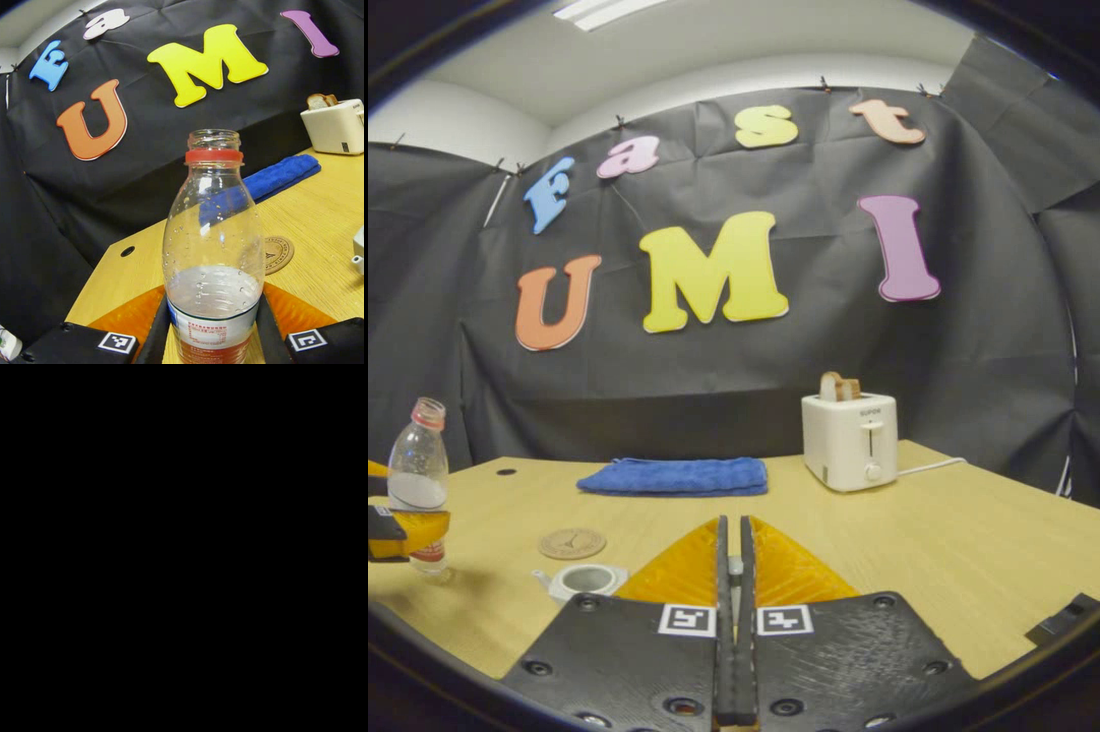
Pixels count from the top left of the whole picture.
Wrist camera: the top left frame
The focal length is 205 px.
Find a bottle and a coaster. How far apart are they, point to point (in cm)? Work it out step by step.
Bottle: pixel (212, 248), depth ~ 9.4 cm
Coaster: pixel (277, 255), depth ~ 27.6 cm
Difference across the image ~ 11.2 cm
Depth difference = 27.6 - 9.4 = 18.2 cm
Straight-line distance = sqrt(difference across the image**2 + depth difference**2) = sqrt(11.2**2 + 18.2**2) = 21.4 cm
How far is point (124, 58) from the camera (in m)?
0.513
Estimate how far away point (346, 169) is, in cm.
42.9
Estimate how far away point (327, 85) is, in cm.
53.6
